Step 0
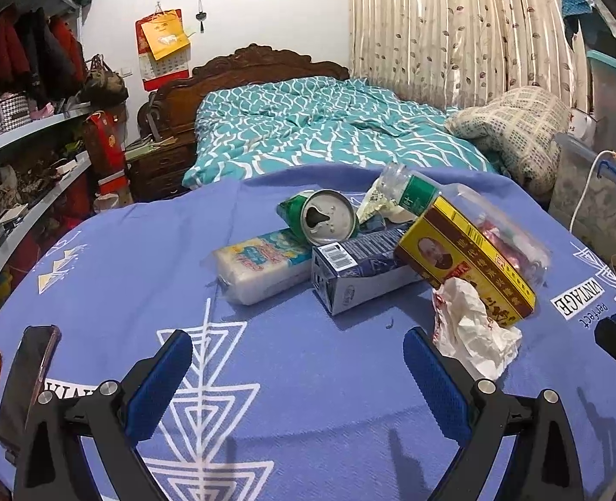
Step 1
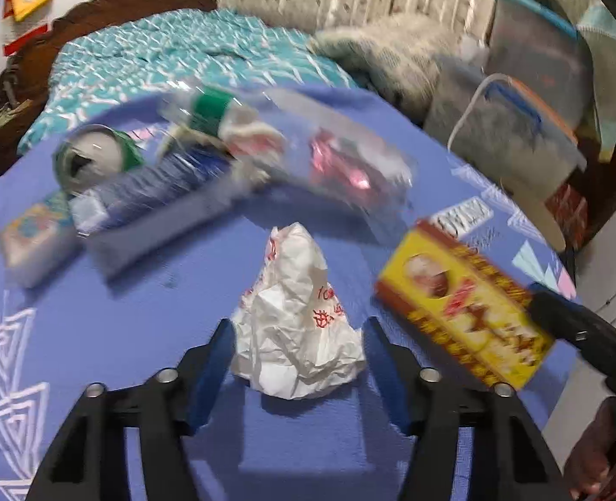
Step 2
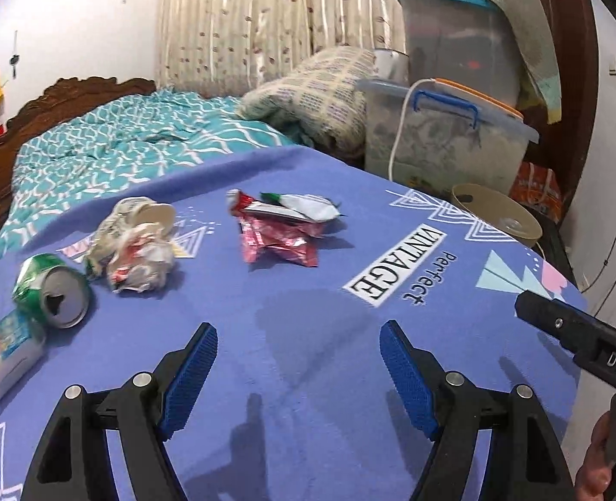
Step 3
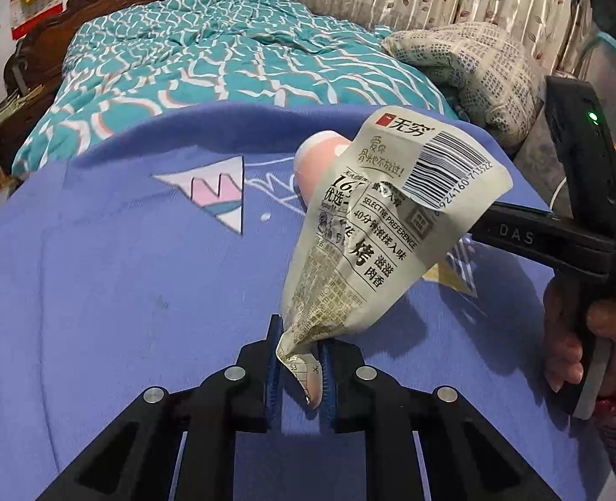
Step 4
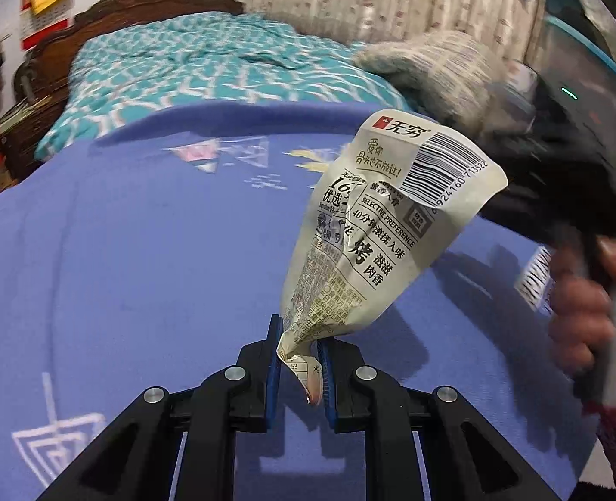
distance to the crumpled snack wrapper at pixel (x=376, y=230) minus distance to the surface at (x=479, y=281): -4.9 inches
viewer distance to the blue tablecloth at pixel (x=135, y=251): 6.7 inches
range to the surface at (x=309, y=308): 3.5 inches
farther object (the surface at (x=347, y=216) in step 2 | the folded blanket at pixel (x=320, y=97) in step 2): the folded blanket at pixel (x=320, y=97) in step 2
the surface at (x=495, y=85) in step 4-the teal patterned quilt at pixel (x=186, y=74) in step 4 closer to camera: the surface at (x=495, y=85) in step 4
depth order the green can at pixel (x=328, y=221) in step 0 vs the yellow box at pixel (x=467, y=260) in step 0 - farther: the green can
